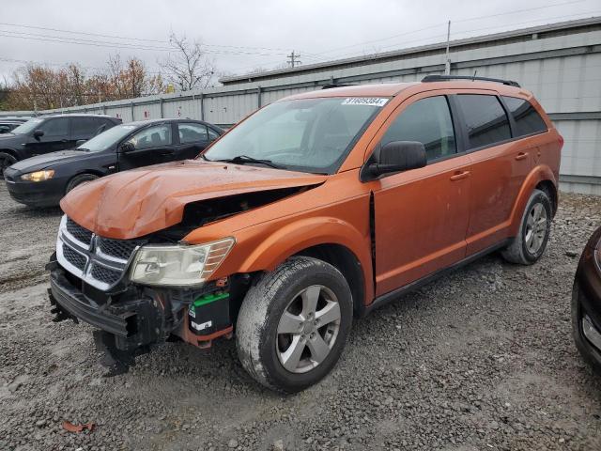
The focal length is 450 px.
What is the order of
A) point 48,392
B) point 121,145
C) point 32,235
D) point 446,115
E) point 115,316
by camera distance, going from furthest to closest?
1. point 121,145
2. point 32,235
3. point 446,115
4. point 48,392
5. point 115,316

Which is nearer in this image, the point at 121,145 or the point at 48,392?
the point at 48,392

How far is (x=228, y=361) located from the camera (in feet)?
9.84

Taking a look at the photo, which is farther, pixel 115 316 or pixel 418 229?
pixel 418 229

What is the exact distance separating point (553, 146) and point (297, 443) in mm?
4017

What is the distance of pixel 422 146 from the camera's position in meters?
2.75

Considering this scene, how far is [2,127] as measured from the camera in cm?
1611

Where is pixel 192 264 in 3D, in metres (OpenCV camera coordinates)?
(-0.52, 0.19, 2.17)

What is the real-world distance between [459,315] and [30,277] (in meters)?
4.21

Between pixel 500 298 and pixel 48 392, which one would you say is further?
pixel 500 298

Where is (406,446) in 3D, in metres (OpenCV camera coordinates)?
(0.53, 1.10, 2.23)

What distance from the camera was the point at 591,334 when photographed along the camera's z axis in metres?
2.44

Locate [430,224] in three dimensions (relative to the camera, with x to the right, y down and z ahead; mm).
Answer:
(942, -10, 3244)

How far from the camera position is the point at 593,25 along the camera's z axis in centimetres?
1271

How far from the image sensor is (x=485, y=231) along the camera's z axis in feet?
12.7

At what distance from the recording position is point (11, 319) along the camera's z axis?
3666 millimetres

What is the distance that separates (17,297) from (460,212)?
398cm

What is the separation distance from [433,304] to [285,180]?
1.95m

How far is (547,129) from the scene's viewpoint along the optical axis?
4.62m

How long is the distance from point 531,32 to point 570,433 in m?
15.3

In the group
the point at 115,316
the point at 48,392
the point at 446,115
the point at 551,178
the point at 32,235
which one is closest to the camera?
the point at 115,316

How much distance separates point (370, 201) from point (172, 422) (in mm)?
1715

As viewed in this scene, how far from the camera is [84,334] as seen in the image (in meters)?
3.37
